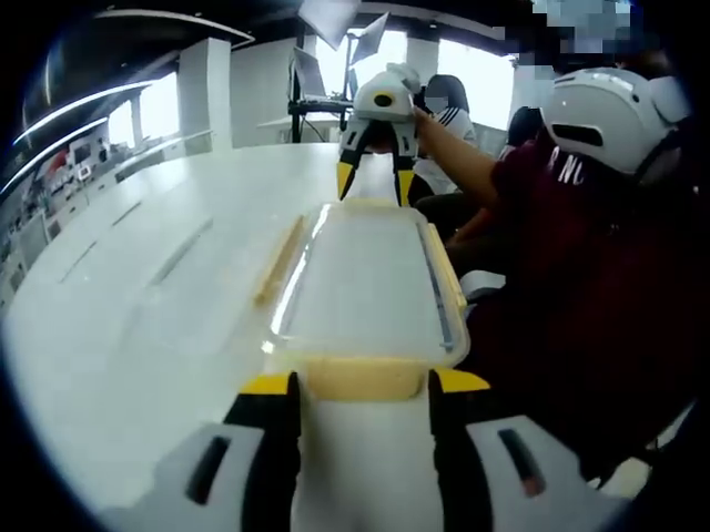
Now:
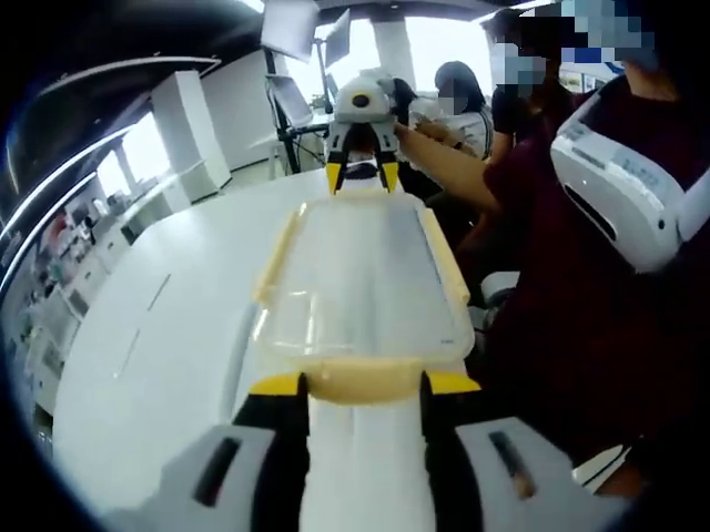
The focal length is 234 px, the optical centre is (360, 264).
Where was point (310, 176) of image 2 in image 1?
[307, 146]
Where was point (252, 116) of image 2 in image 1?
[269, 100]
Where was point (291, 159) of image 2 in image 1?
[294, 130]
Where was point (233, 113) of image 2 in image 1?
[252, 92]
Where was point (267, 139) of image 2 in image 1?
[277, 122]
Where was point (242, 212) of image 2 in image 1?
[232, 161]
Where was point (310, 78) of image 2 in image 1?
[334, 75]
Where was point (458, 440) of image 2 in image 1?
on the gripper
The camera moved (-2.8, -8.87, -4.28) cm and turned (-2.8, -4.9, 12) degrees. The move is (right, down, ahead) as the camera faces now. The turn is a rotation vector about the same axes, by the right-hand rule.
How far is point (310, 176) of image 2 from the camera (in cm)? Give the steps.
In image 1: (307, 146)
Lens distortion: too large to triangulate
Estimated depth ≈ 69.9 cm
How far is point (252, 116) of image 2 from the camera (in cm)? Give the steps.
In image 1: (269, 100)
Lens distortion: too large to triangulate
Estimated depth ≈ 385.6 cm
